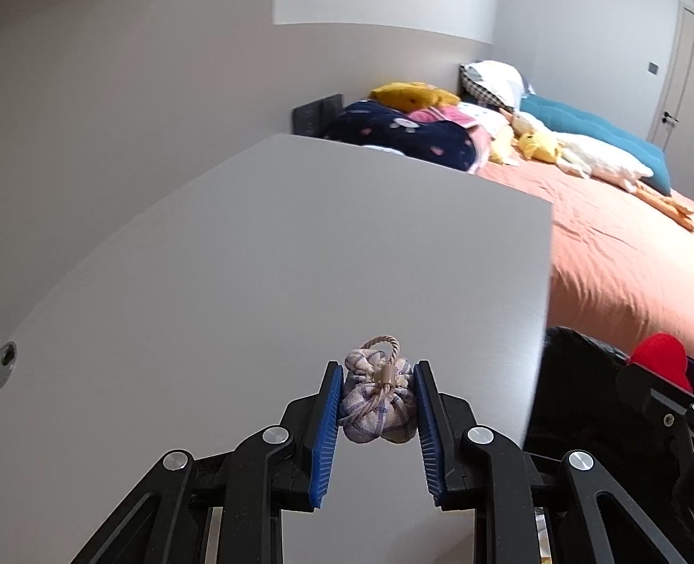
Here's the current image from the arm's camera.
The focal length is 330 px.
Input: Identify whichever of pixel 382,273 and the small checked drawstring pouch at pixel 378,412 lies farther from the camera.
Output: Pixel 382,273.
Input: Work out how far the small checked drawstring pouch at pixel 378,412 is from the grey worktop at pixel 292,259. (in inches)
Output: Around 8.9 inches, point to point.
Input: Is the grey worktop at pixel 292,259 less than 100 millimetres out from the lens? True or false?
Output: False
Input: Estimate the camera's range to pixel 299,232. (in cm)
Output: Estimated at 33.9 centimetres.
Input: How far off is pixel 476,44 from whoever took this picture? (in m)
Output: Roughly 1.530 metres.
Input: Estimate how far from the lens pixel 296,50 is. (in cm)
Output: Maybe 50.2 centimetres.
